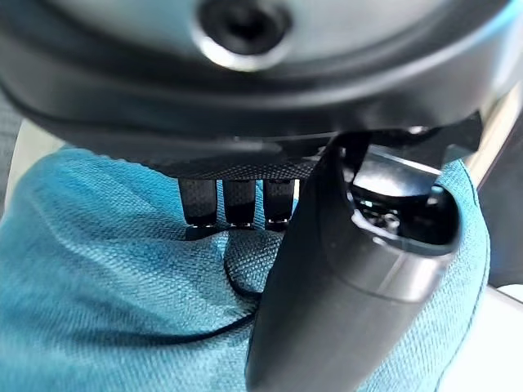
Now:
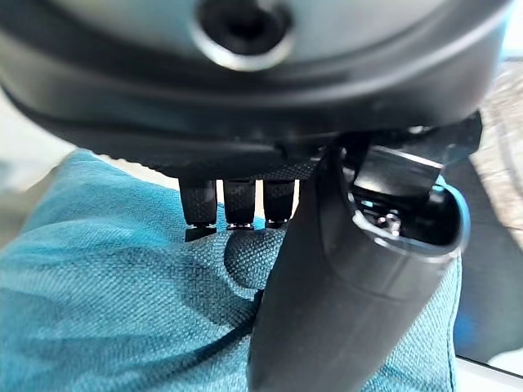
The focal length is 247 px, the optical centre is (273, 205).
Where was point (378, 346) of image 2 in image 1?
on the gripper
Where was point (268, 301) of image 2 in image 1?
on the gripper
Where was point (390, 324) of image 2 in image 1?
on the gripper
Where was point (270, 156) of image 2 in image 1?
on the gripper
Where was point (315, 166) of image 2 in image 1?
on the gripper
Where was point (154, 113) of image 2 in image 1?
on the gripper
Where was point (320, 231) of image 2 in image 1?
on the gripper
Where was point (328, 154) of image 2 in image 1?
on the gripper
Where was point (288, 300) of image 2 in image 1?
on the gripper
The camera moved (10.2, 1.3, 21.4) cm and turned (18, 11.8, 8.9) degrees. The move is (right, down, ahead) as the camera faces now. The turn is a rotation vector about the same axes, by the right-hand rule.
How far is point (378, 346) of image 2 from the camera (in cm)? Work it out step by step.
In image 1: it moves with the camera, so can't triangulate
Depth by eye ≈ 6.6 cm
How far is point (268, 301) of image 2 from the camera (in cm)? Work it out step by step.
In image 1: it moves with the camera, so can't triangulate
Depth by eye ≈ 8.2 cm
